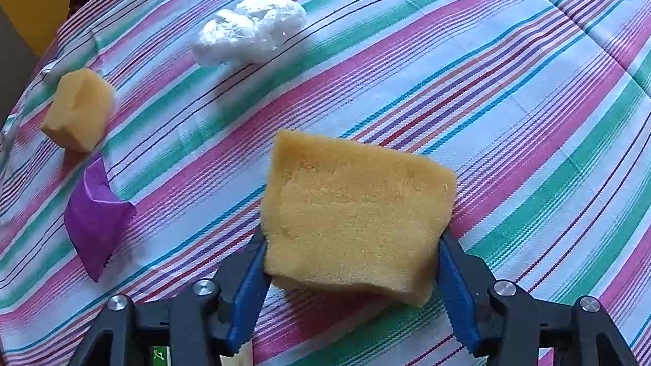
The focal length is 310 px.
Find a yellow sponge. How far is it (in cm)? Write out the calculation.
Pixel: (355, 217)
Edge pixels: (261, 204), (442, 235)
Apparent size = sqrt((442 - 261)^2 + (235 - 204)^2) = 184 px
Actual size ≈ 6.6 cm
Depth = focal length * actual size / apparent size = 310 * 6.6 / 184 = 11.1 cm
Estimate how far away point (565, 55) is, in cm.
15.1
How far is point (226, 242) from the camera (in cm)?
13.5
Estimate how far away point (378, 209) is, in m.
0.10
